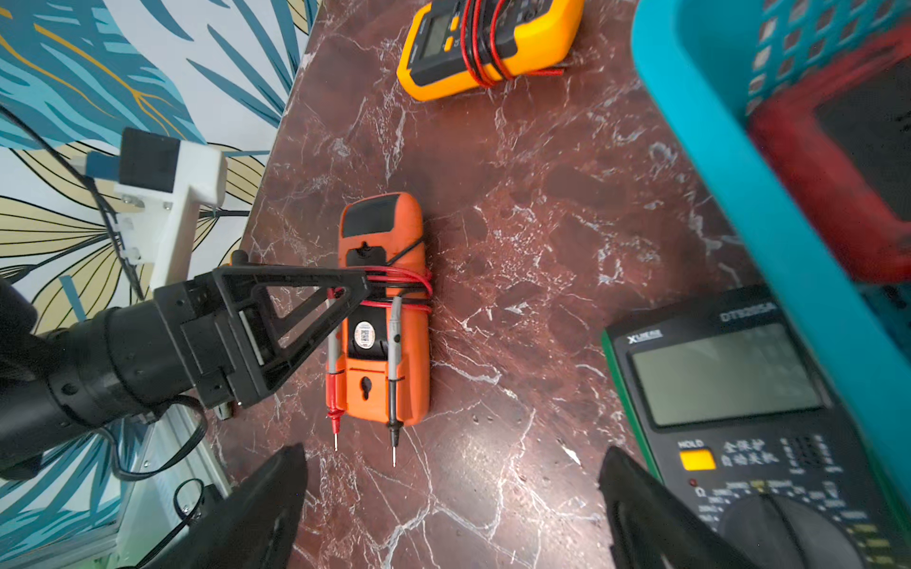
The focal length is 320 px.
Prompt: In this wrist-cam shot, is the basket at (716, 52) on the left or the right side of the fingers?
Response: right

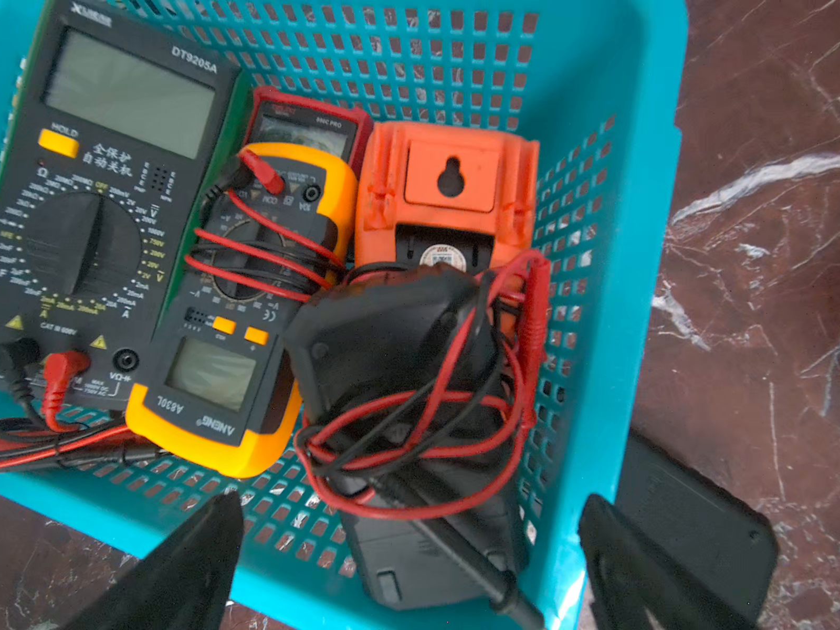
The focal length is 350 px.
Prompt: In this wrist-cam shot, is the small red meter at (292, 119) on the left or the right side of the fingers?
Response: left

